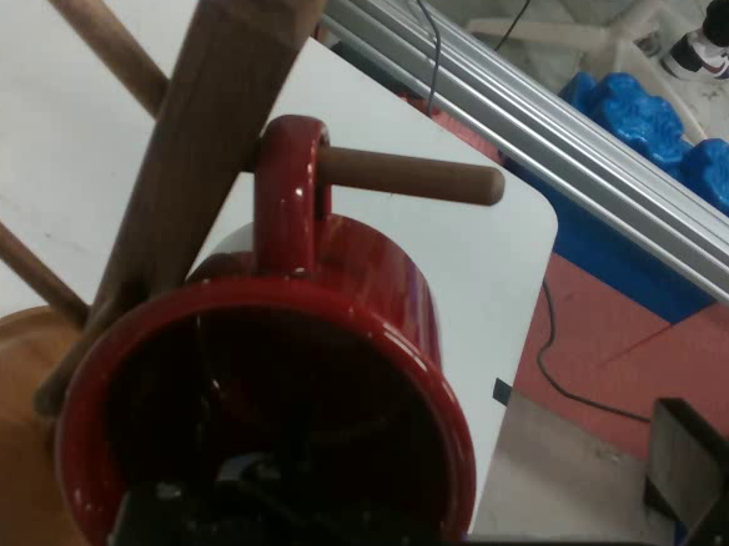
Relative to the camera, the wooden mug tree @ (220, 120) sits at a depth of 177 mm.
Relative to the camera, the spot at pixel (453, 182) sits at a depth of 177 mm.
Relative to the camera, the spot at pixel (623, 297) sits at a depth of 1056 mm.
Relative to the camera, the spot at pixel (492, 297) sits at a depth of 585 mm.
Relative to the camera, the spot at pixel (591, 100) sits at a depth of 944 mm.
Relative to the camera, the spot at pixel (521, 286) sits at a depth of 605 mm.
